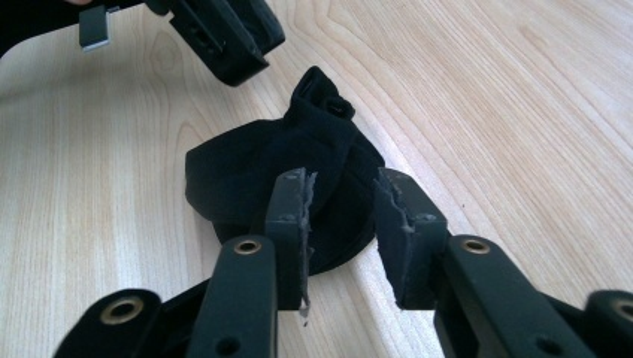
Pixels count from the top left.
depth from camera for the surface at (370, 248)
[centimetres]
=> 14.9cm
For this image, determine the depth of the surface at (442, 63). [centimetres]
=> 20.0cm
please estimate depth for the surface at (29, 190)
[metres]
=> 0.183m
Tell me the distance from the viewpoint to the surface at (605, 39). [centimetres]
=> 19.8cm
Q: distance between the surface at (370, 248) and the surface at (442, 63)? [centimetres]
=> 12.7cm
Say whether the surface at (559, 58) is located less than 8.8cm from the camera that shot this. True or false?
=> false
